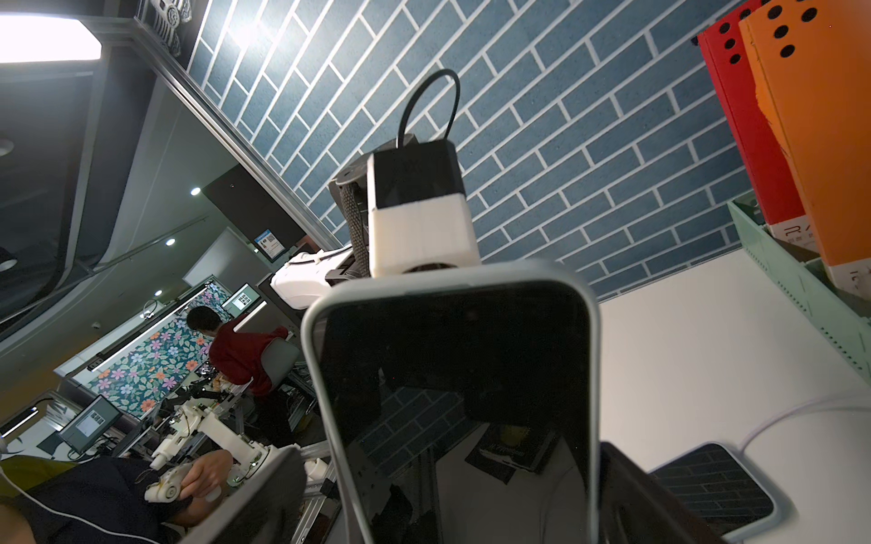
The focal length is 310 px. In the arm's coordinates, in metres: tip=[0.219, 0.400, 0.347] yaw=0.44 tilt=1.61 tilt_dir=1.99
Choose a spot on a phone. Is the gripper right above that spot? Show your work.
Phone: at (715, 484)
Where the gripper would land: below the image
Offset right in the image ~ 0.095 m
Offset up in the image ~ 0.134 m
Image right, in the arm's axes = (cos(yaw), sin(yaw)) = (cos(0.44), sin(0.44)) = (0.905, 0.426)
Image up, in the arm's axes = (-sin(yaw), cos(yaw)) = (-0.426, 0.905)
Move = offset right * image right + offset up * image up = 0.095 * (0.905, 0.426) + 0.134 * (-0.426, 0.905) = (0.029, 0.162) m
New position = tip + move = (0.219, 0.400) + (0.029, 0.162) = (0.248, 0.562) m
Length of the move = sqrt(0.029**2 + 0.162**2) = 0.165 m
Lined up (within 0.02 m)? 0.165 >= 0.02, so no
